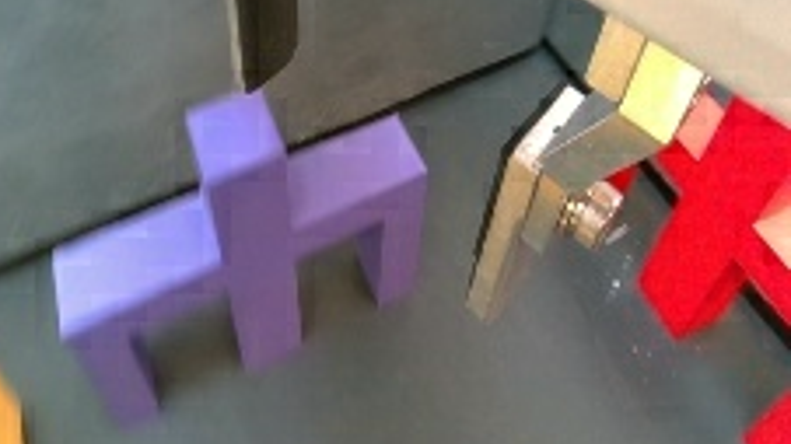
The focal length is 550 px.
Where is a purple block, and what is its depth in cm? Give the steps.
Location: (257, 211)
Edges: (61, 326), (412, 145)
Span in the image = sqrt((412 - 61)^2 + (326 - 145)^2) = 395 px
Real span ≈ 15.5 cm
Distance = focal length * real span / span in the image = 550 * 15.5 / 395 = 21.6 cm
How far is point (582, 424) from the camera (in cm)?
25.4
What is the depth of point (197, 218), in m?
0.23
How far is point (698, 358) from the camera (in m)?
0.27
